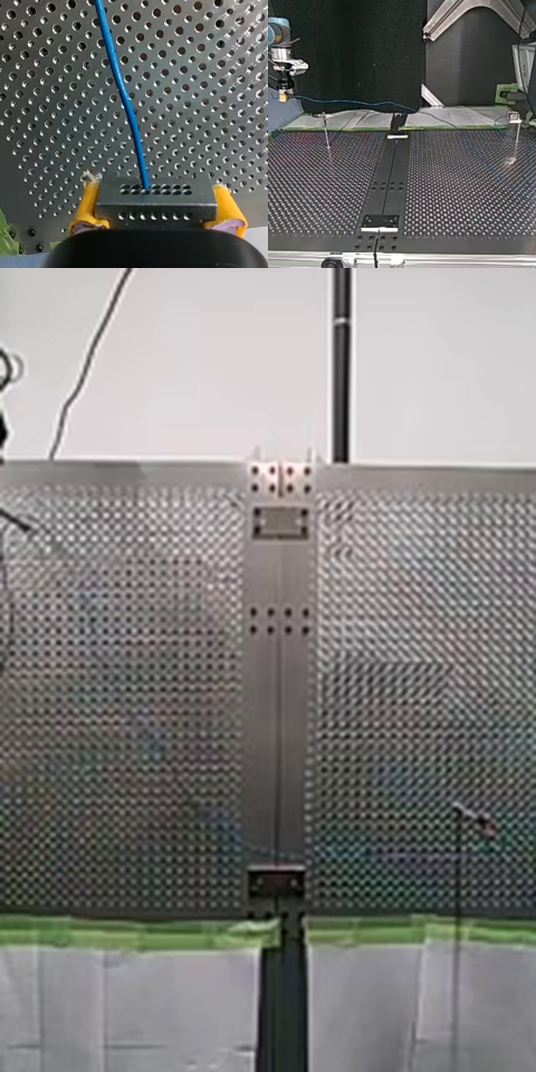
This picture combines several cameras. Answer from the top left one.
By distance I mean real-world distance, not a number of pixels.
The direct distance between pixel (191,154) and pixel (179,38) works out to 13.9 cm.
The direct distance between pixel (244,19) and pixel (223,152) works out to 15.3 cm.
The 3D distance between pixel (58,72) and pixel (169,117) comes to 13.0 cm.
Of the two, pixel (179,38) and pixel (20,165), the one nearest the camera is pixel (179,38).
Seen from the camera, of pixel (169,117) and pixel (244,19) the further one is pixel (169,117).
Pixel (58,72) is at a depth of 36.3 cm.
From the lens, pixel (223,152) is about 40.2 cm away.
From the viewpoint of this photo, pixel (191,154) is 40.5 cm away.
